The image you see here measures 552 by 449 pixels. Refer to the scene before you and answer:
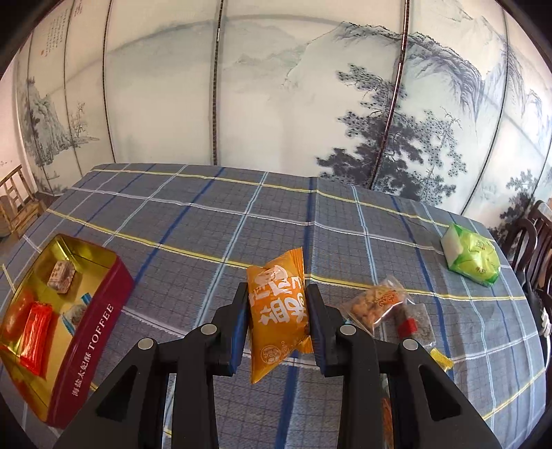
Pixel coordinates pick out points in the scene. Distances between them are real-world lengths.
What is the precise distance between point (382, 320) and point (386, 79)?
0.563 meters

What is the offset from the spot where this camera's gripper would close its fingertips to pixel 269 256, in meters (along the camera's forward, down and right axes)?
(0.158, -0.007, -0.012)

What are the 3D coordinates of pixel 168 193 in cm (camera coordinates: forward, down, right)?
(38.6, -8.3, -22.1)

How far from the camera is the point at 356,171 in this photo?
1.926 ft

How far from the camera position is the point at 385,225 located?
370mm

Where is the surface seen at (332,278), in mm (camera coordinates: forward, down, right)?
(267, 58, 72)

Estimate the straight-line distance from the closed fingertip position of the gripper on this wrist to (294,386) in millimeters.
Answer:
112

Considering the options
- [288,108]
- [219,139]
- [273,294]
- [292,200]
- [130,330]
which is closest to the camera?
[273,294]

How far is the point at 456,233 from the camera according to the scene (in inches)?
11.60

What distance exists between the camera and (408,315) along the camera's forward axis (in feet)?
0.654

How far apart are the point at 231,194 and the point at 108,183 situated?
13.84 inches

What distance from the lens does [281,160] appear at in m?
0.614

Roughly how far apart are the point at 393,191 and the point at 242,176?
484 millimetres

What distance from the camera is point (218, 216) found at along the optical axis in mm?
342

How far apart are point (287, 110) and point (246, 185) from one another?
0.877ft

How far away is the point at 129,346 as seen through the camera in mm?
164

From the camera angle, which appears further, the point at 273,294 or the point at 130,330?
the point at 130,330

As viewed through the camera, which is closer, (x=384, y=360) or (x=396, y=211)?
(x=384, y=360)

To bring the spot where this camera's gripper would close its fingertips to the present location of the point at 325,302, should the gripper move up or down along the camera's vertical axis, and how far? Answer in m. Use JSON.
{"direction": "down", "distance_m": 0.045}

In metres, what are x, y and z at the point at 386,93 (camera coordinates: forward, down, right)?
(0.418, -0.374, 0.291)

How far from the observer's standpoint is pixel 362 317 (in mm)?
210

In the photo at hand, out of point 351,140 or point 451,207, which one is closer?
point 351,140

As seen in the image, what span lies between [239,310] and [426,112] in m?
0.677

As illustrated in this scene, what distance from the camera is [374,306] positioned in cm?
21.7

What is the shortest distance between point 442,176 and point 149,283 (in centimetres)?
84.4

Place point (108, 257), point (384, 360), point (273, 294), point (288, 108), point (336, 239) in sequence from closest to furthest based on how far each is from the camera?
point (384, 360) < point (273, 294) < point (108, 257) < point (336, 239) < point (288, 108)

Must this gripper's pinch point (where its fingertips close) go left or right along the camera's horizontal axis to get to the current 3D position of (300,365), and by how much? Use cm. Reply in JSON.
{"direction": "right", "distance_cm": 2.2}
